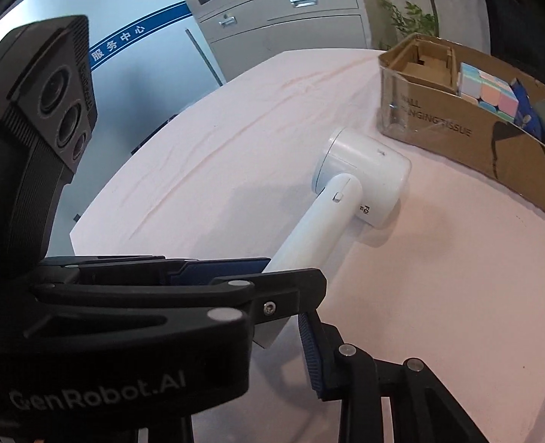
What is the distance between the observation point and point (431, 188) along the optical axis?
0.175m

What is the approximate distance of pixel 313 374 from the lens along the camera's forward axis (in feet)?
0.240

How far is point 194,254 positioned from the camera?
215 millimetres

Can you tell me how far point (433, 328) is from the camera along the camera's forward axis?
0.367ft

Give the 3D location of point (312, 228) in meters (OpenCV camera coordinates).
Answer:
(0.021, 0.004, 0.123)

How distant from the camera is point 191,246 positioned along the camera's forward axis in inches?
8.76

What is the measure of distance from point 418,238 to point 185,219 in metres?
0.229

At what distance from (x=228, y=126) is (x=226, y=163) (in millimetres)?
107

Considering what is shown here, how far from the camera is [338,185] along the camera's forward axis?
0.462 feet

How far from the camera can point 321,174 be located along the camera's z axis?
0.513ft

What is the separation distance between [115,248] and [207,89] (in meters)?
1.298

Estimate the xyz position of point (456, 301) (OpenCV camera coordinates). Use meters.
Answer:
(0.125, 0.049, 0.115)

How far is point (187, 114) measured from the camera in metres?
0.489

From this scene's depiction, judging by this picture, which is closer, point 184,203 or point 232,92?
point 184,203

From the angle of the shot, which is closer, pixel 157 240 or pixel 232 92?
pixel 157 240

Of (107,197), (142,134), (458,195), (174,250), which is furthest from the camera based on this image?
(142,134)

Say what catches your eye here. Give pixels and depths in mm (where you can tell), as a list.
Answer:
- box [493, 147]
- fan [356, 181]: 143 mm

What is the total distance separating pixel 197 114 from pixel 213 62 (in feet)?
3.097
